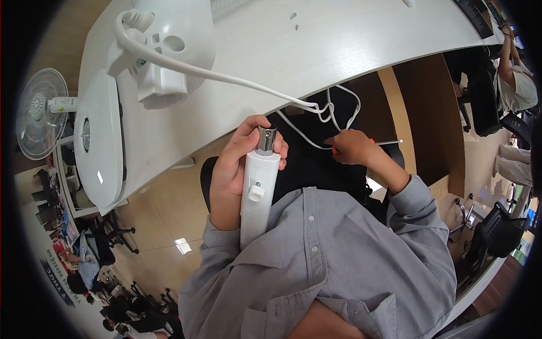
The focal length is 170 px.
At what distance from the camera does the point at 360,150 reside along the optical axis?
325mm

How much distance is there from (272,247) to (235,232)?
10.9 centimetres

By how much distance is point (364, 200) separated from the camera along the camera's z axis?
0.418 m

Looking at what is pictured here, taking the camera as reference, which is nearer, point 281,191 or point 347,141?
point 347,141

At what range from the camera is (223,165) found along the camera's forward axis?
23.6cm

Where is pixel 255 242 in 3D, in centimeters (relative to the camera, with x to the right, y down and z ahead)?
(-4.1, 14.5, 26.8)

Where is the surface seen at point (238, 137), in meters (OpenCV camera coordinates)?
(-0.060, -0.030, 0.249)

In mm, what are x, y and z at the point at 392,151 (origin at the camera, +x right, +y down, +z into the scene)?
(334, -18, 435)

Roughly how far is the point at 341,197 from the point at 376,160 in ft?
0.385

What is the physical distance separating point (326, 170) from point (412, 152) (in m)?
0.313

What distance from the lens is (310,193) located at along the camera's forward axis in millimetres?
367

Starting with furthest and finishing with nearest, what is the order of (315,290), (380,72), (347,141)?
(380,72) > (347,141) > (315,290)

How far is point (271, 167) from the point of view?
229 mm

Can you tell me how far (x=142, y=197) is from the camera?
1186mm

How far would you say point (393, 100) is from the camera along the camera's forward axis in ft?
1.391

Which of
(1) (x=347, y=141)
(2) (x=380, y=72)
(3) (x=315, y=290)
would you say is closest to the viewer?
(3) (x=315, y=290)

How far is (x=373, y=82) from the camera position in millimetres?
539

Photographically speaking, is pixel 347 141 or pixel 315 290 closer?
pixel 315 290

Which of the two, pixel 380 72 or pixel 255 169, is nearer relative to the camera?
pixel 255 169

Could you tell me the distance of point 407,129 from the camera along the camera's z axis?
444 mm

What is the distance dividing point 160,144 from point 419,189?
0.535 meters

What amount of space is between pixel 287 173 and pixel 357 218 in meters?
0.222

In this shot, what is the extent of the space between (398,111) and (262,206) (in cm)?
47.8
